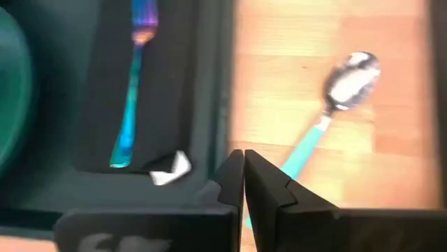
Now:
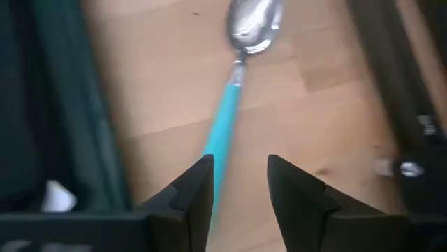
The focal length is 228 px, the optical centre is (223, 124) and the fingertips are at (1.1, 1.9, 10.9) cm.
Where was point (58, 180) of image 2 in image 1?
[183, 151]
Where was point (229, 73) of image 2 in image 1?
[317, 118]
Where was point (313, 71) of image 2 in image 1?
[385, 137]
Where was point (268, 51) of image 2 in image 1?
[353, 111]
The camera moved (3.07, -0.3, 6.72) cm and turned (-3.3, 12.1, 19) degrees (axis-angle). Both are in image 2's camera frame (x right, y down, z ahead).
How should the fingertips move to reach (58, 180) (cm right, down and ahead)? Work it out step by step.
Same point in image 1: (183, 151)
Lens distortion: small
With the camera's turn undone = (183, 151) rotated by (3.3, -12.1, -19) degrees = (142, 159)
Shift in x = 142 - 58 = 84 px
Pixels from centre = 142 - 223 = -81 px
Depth = (focal length × move right - pixels from centre × move ahead) / shift = (228 × 3.07 - (-81) × 6.72) / 84 = (699.96 - (-544.32)) / 84 = 1244.28 / 84 = 14.8 cm
Right of the camera = (x - centre x) × depth / focal length = (58 - 223) × 14.8 / 228 = -10.7 cm
Down from the camera = (y - centre y) × depth / focal length = (180 - 124) × 14.8 / 228 = 3.6 cm
From the fingertips = (right, down, depth) - fingertips = (-10.7, 3.6, 14.8) - (1.1, 1.9, 10.9) = (-11.8, 1.7, 3.9) cm
Between the fingers? no
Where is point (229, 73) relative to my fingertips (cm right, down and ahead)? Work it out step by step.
Same point in image 1: (317, 118)
Lens distortion: small
With the camera's turn undone = (317, 118) rotated by (3.3, -12.1, -19) degrees = (257, 85)
Shift in x = 257 - 229 = 28 px
Pixels from centre = 257 - 223 = 34 px
Depth = (focal length × move right - pixels from centre × move ahead) / shift = (228 × 3.07 - 34 × 6.72) / 28 = (699.96 - 228.48) / 28 = 471.48 / 28 = 16.8 cm
Right of the camera = (x - centre x) × depth / focal length = (229 - 223) × 16.8 / 228 = 0.4 cm
Down from the camera = (y - centre y) × depth / focal length = (73 - 124) × 16.8 / 228 = -3.8 cm
From the fingertips = (right, down, depth) - fingertips = (0.4, -3.8, 16.8) - (1.1, 1.9, 10.9) = (-0.7, -5.7, 5.9) cm
Between the fingers? no
